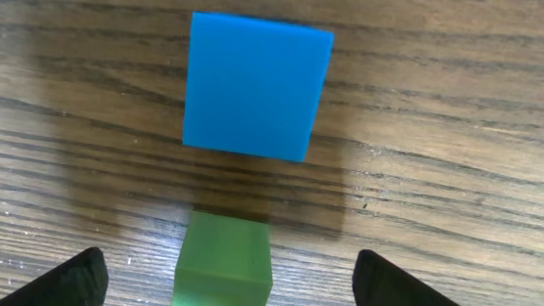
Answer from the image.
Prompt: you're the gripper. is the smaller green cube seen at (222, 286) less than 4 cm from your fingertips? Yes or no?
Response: Yes

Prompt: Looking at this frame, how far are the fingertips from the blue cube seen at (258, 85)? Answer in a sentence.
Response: From the fingertips, the distance to the blue cube seen at (258, 85) comes to 0.058 m.

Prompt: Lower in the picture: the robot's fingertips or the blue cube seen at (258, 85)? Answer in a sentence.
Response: The robot's fingertips are lower in the picture.

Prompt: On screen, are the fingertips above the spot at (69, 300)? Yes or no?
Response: Yes.

